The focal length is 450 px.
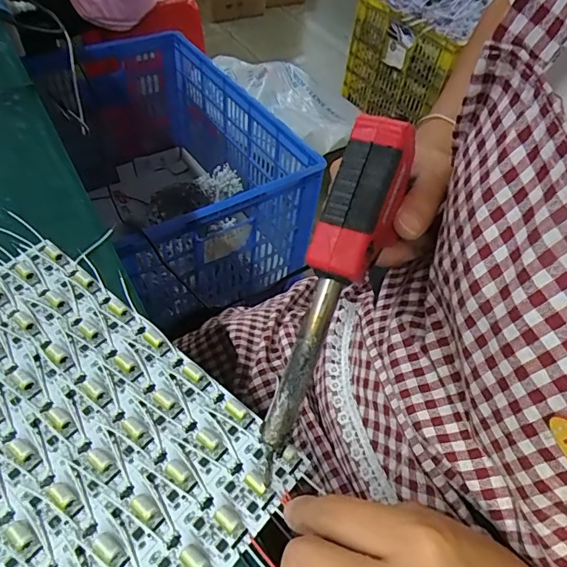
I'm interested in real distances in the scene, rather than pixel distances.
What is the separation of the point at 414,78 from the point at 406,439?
146.3cm

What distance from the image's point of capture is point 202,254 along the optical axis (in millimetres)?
874

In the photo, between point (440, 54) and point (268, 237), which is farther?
point (440, 54)

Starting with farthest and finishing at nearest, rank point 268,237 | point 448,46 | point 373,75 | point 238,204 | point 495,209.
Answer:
point 373,75
point 448,46
point 268,237
point 238,204
point 495,209

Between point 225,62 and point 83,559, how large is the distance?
124.0cm

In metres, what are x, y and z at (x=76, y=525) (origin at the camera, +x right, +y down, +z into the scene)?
(-0.102, 0.119, 0.224)

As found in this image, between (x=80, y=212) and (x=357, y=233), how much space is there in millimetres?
238

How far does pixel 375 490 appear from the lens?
0.945 ft

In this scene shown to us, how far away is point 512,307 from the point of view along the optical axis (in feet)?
0.607

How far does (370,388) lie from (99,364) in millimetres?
174

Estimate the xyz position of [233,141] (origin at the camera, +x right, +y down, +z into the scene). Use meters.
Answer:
(-0.129, -0.368, 1.180)

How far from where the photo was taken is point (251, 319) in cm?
45.9

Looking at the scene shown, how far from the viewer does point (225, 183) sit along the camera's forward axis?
1125mm

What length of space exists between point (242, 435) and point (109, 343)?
0.337 ft

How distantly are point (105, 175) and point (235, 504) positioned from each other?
4.105 ft

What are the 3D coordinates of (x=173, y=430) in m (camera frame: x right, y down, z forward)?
(-0.062, 0.083, 0.256)

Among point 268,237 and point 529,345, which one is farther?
point 268,237

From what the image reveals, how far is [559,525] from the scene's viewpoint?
18.9 centimetres

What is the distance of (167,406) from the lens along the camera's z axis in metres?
0.258

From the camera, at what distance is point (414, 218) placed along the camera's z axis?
253mm

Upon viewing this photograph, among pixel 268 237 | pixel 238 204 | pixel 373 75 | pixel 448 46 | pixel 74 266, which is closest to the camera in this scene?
pixel 74 266

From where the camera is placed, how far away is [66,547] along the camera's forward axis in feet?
0.714

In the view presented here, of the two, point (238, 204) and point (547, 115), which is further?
point (238, 204)
